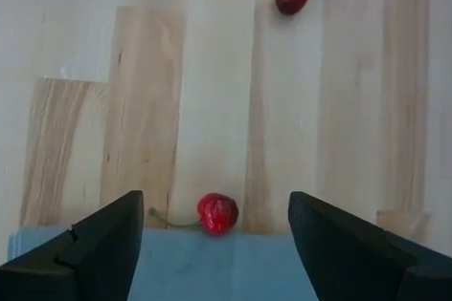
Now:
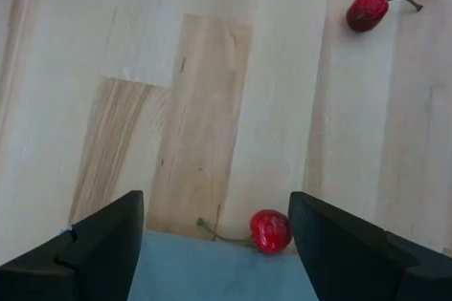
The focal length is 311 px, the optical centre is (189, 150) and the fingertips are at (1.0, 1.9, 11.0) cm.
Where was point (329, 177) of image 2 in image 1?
[271, 156]
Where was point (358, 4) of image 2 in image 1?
out of view
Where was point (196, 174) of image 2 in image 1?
[143, 166]
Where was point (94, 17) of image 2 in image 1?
[23, 16]
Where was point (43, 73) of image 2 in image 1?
out of view
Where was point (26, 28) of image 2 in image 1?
out of view
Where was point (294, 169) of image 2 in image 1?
[237, 152]
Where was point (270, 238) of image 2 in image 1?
[216, 220]
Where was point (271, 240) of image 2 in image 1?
[217, 222]
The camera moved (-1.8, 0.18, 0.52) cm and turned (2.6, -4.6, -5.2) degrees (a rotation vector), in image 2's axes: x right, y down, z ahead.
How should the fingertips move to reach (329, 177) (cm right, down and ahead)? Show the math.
Same point in image 1: (271, 156)
Lens distortion: small
With the camera's turn undone = (271, 156) rotated by (-2.6, 4.6, 5.2) degrees = (297, 179)
Shift in x = 297 - 329 = -32 px
Pixels from centre = 297 - 189 = 108 px
Depth = (focal length * move right - pixels from centre * move ahead) / shift = (311 * (-1.8) - 108 * 0.52) / (-32) = (-559.8 - 56.16) / (-32) = -615.96 / (-32) = 19.2 cm
Right of the camera = (x - centre x) * depth / focal length = (329 - 189) * 19.2 / 311 = 8.6 cm
Down from the camera = (y - centre y) * depth / focal length = (177 - 150) * 19.2 / 311 = 1.7 cm
From the fingertips = (right, down, depth) - fingertips = (8.6, 1.7, 19.2) - (1.0, 1.9, 11.0) = (7.6, -0.2, 8.2) cm
Between the fingers? no
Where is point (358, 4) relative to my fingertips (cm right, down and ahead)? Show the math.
Same point in image 1: out of view, so can't triangulate
Depth by eye: about 18.3 cm
Right of the camera: about 10.1 cm
Down from the camera: about -8.7 cm
From the fingertips = (right, down, depth) - fingertips = (10.1, -8.7, 18.3) - (1.0, 1.9, 11.0) = (9.1, -10.6, 7.3) cm
Between the fingers? no
